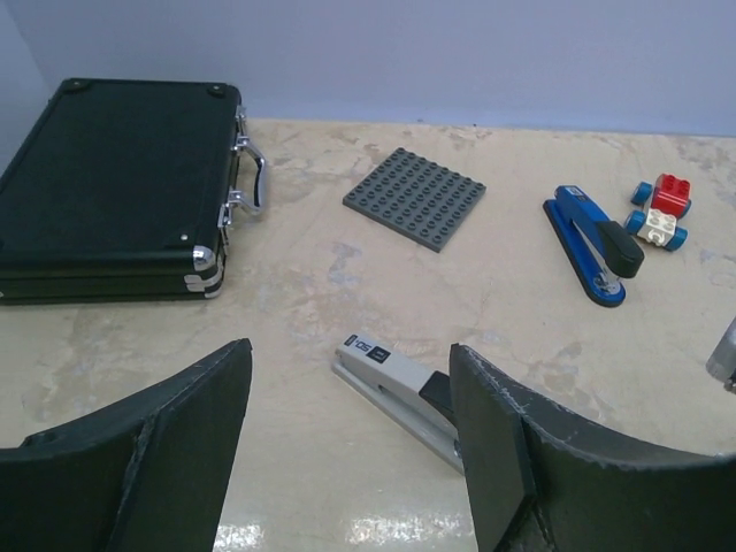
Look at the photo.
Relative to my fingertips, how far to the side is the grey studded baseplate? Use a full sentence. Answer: Lining my fingers up with the grey studded baseplate takes a sideways move of 5.1 cm to the right.
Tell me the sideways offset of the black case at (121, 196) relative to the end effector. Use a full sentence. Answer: Laterally, the black case lies away from the gripper tips by 22.5 cm to the left.
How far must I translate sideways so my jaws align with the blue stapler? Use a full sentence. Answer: The off-center distance of the blue stapler from the gripper centerline is 23.8 cm to the right.
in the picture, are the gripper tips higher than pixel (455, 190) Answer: No.
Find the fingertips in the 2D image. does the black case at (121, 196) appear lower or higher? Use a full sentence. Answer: In the 2D image, the black case at (121, 196) appears higher than the fingertips.
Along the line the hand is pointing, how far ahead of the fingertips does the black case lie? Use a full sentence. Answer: Measured along the approach axis, the fingertips are short of the black case by 25.3 cm.
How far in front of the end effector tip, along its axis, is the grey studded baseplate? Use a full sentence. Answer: To be level with the grey studded baseplate, the gripper must still advance 34.5 cm.
